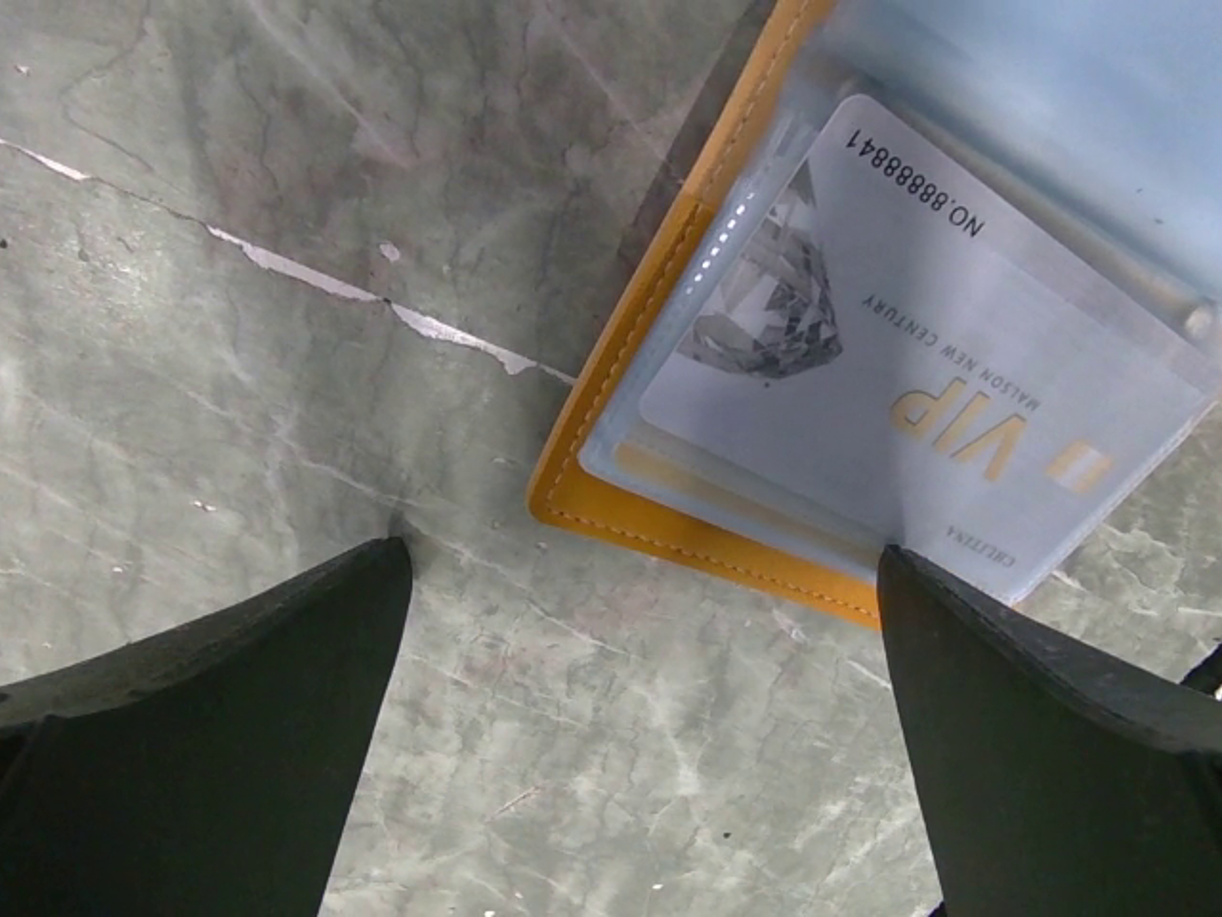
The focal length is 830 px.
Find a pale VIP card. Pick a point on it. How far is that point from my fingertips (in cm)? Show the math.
Where the fingertips would meet: pixel (639, 560), depth: about 14.9 cm
Pale VIP card: pixel (948, 396), depth: about 13.1 cm
Ahead = object depth - fingertip depth = 13.1 - 14.9 = -1.8 cm
Right of the fingertips: about 5.0 cm
Down from the fingertips: about -2.8 cm
Straight-line distance = sqrt(ahead^2 + right^2 + down^2) = sqrt((-1.8)^2 + 5.0^2 + (-2.8)^2) = 6.0 cm
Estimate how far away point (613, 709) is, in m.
0.18
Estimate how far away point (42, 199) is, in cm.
11.6
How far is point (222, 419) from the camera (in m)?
0.14
